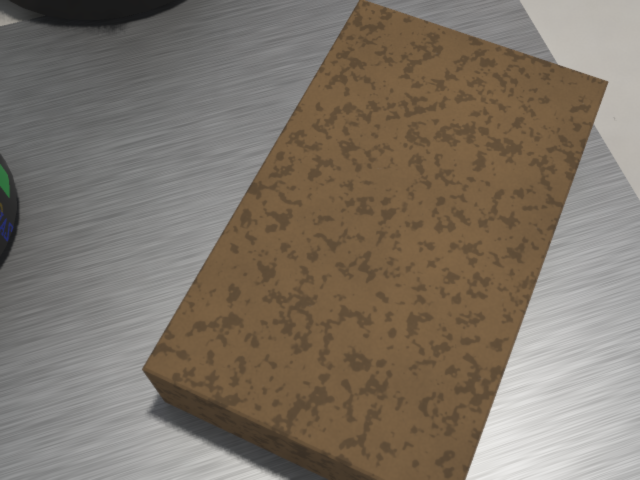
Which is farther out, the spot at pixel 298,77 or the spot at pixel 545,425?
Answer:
the spot at pixel 298,77
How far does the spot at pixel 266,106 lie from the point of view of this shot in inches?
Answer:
about 12.0 inches
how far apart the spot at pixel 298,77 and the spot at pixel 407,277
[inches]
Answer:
about 4.7 inches
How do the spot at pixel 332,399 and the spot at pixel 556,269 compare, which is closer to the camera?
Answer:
the spot at pixel 332,399
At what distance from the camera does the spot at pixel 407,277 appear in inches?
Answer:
about 9.0 inches
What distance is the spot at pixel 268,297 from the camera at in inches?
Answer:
about 8.9 inches
